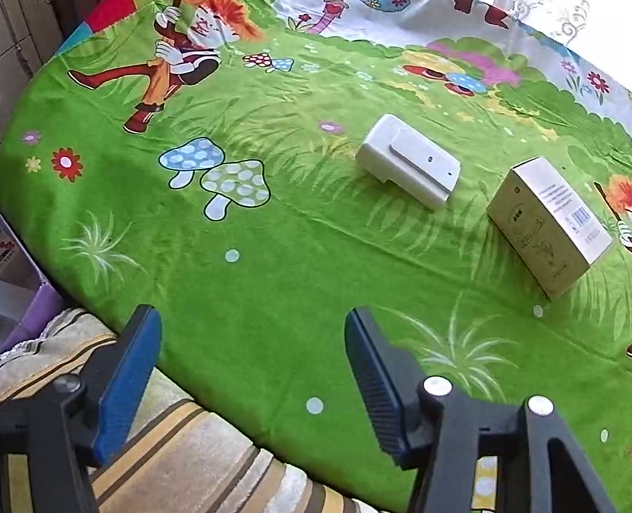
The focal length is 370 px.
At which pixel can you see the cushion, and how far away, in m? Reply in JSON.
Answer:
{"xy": [200, 473], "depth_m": 0.137}

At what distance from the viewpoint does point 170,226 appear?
251mm

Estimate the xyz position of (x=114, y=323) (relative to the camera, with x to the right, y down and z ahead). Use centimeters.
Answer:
(-12.6, 4.6, 21.0)

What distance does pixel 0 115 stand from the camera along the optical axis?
18.31 inches

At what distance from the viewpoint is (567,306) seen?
248mm

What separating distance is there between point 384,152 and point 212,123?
0.159 meters

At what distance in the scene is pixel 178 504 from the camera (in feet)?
0.392

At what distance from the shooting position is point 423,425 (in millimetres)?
74

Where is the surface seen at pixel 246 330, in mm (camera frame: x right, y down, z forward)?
(-41, 46, 220)

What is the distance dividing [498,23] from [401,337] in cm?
51.5

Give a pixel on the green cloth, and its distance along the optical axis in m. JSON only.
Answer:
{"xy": [249, 260], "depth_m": 0.245}

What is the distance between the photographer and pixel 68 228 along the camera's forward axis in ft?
0.785

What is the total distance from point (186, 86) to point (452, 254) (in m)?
0.311

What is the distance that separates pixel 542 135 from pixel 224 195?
0.367 m

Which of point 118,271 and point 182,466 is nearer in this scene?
point 182,466

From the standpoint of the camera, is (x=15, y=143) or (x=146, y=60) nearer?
(x=15, y=143)

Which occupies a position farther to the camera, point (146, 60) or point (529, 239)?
point (146, 60)

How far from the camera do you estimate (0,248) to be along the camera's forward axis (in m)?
0.293

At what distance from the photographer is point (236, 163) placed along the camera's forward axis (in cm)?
29.4
